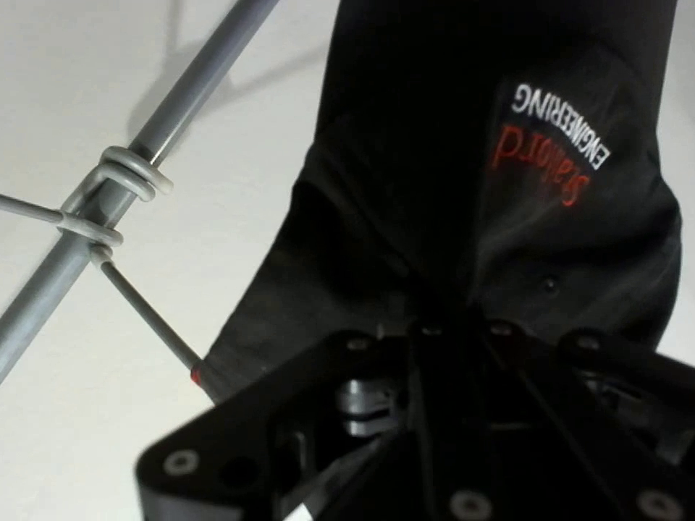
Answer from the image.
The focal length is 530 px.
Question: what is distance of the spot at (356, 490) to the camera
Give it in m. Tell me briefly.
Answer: 0.083 m from the camera.

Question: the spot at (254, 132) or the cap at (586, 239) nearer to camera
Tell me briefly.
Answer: The cap at (586, 239) is nearer the lens.

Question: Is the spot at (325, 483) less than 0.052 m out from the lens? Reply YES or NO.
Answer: NO

